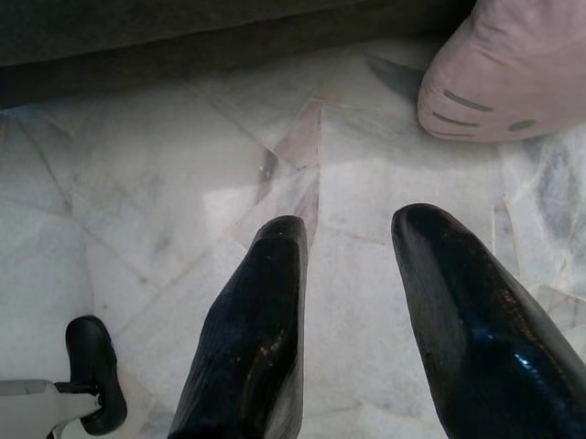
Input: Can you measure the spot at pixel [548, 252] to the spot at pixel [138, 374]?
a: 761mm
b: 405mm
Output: a
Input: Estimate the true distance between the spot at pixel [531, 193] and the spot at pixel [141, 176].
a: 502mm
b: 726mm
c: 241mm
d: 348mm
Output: b
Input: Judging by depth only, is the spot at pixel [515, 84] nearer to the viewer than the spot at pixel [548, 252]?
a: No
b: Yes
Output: b
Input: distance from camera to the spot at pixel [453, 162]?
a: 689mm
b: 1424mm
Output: a
